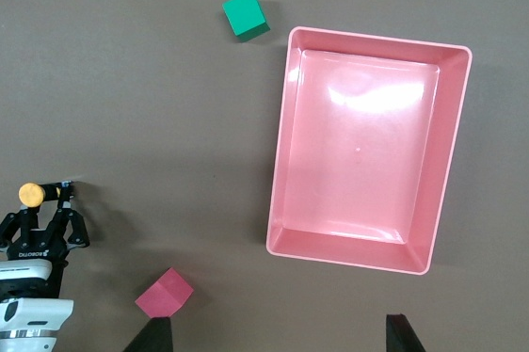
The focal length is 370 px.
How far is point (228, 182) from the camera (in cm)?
62.7
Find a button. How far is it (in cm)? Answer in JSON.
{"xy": [30, 193], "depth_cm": 55.4}
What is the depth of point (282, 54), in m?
0.58
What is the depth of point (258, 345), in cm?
68.7
